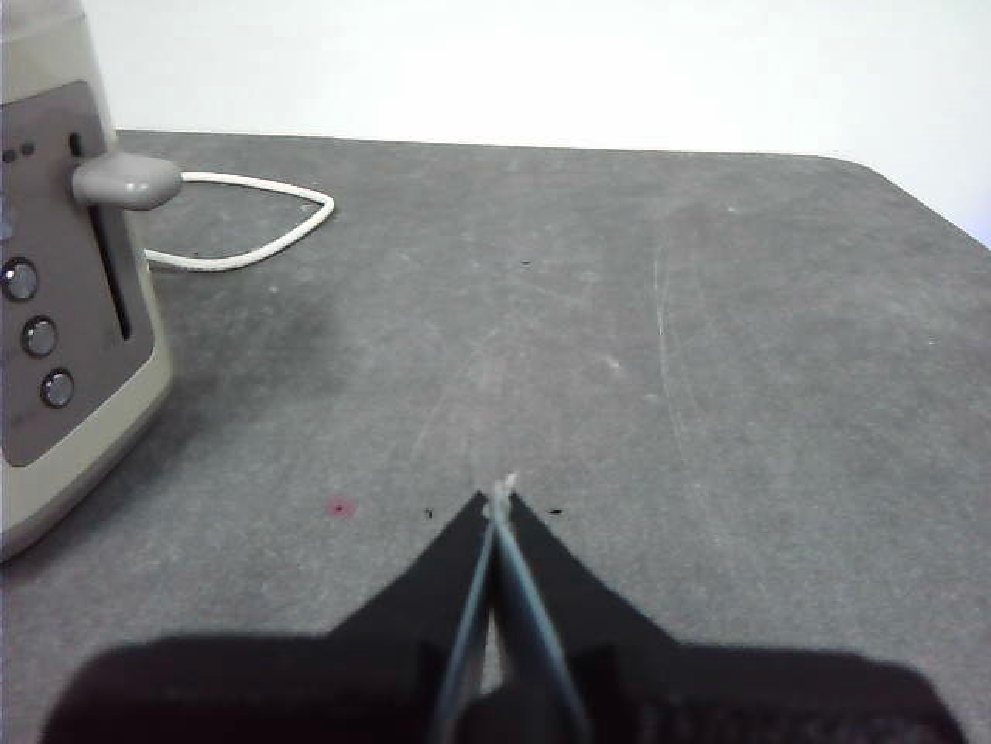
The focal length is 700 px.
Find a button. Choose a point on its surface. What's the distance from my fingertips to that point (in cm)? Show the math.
Where the fingertips would meet: pixel (507, 504), depth: about 13.4 cm
Button: pixel (39, 337), depth: about 22.9 cm
Ahead = object depth - fingertip depth = 22.9 - 13.4 = 9.5 cm
Right of the fingertips: about -15.3 cm
Down from the fingertips: about -3.7 cm
Distance = sqrt(ahead^2 + right^2 + down^2) = sqrt(9.5^2 + (-15.3)^2 + (-3.7)^2) = 18.4 cm
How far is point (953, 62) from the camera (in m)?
0.69
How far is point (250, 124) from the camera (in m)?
0.71
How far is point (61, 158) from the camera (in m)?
0.23
